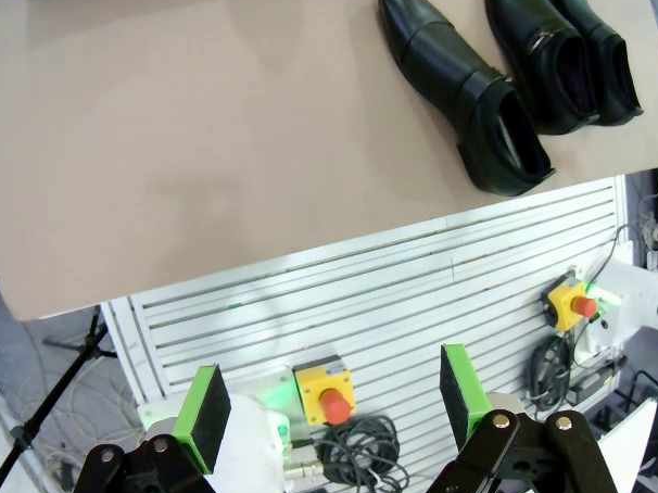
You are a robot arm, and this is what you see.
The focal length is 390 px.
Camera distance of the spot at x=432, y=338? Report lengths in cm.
Approx. 63.2 centimetres
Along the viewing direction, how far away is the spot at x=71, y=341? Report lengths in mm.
Approx. 1140 millimetres
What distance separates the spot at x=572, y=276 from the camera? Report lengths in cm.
Approx. 68.1 centimetres
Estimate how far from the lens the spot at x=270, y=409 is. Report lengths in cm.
Approx. 55.4 centimetres
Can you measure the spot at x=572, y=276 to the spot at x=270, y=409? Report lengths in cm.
Approx. 61.4 centimetres
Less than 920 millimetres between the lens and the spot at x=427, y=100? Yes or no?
Yes
